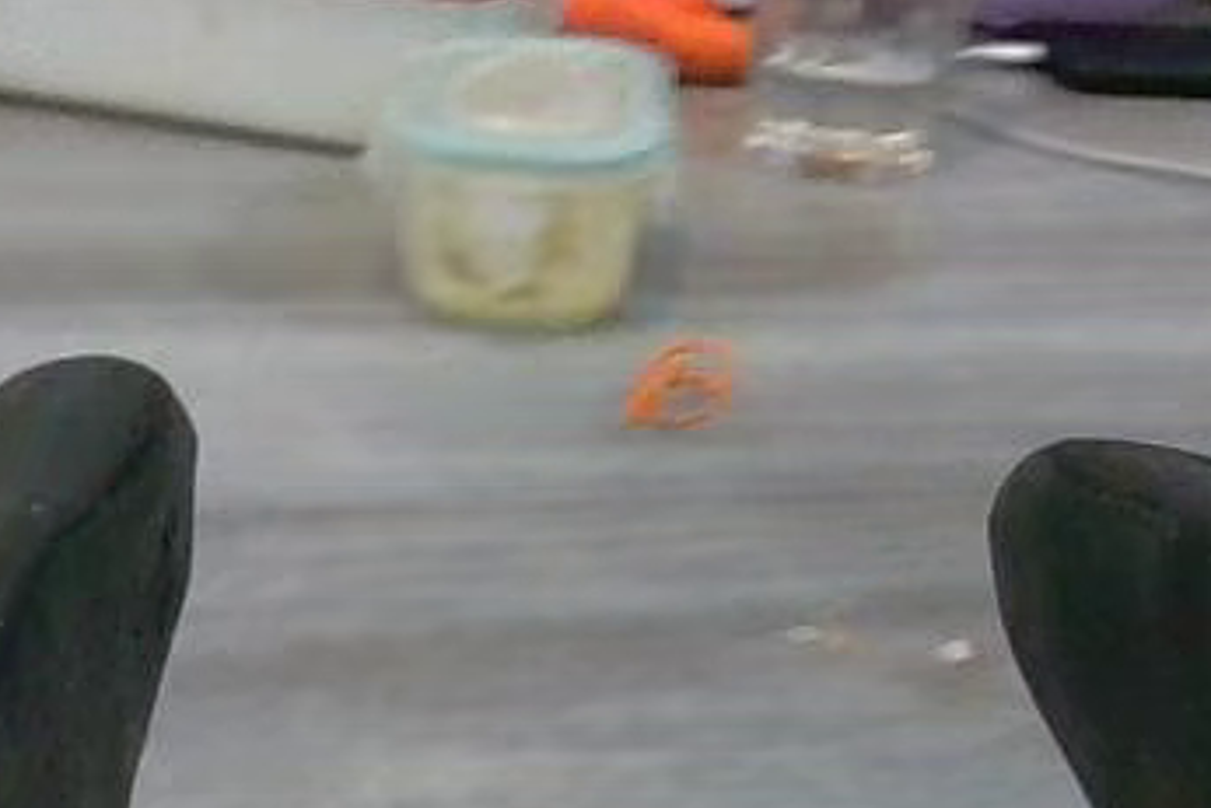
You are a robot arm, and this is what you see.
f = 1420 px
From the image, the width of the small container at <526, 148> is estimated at 6 centimetres.
